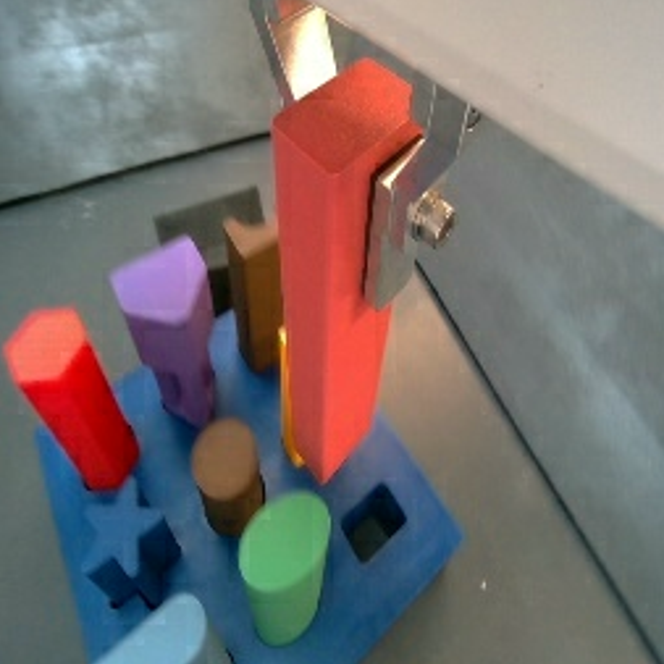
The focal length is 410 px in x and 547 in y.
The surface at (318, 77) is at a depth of 13.7 cm.
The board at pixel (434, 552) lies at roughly 28.4 cm from the camera.
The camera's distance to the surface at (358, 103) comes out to 12.3 cm.
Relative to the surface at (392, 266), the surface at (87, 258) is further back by 32.1 cm.
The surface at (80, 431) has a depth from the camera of 24.0 cm.
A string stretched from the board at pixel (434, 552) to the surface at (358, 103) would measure 23.9 cm.
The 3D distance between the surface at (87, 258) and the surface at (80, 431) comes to 27.2 cm.
